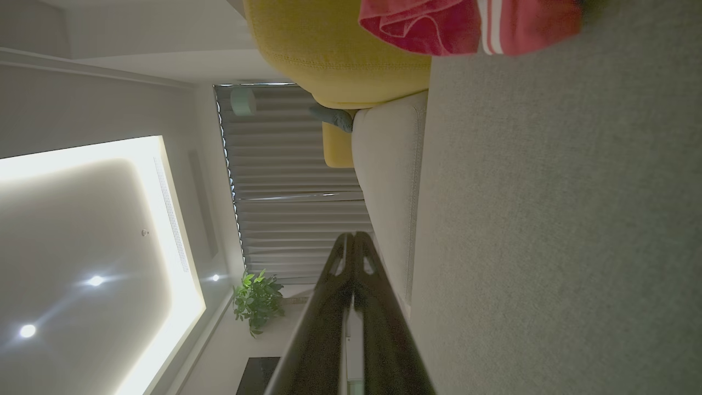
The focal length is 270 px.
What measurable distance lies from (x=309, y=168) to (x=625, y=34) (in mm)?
3799

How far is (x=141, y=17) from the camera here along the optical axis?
4.907 ft

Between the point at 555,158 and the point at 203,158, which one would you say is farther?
the point at 203,158

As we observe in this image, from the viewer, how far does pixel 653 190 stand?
100mm

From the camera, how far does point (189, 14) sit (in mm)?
1505

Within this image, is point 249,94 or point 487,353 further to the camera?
point 249,94

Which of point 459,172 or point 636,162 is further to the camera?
point 459,172

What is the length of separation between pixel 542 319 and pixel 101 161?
9.035ft

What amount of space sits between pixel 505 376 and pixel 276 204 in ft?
12.895

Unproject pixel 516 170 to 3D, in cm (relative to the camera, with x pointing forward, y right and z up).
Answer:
(17.6, 10.8, 3.2)

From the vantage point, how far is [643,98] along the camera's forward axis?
0.101m

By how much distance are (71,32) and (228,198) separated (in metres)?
2.431

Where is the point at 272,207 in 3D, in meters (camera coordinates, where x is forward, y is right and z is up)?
(3.934, -1.152, 0.181)

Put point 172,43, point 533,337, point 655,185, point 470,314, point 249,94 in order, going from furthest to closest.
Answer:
point 249,94, point 172,43, point 470,314, point 533,337, point 655,185

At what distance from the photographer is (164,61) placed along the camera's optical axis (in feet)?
5.965

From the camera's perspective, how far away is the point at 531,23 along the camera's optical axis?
12.0 centimetres

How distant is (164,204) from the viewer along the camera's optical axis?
261.6 centimetres

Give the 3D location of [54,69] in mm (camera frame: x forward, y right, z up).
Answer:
(1580, -1867, 946)

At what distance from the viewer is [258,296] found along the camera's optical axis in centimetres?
347.1

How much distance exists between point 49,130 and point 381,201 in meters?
2.248

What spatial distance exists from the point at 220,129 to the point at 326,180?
1.510m

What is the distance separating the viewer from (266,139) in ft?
11.804

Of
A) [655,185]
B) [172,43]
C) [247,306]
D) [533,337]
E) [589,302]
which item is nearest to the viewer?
[655,185]
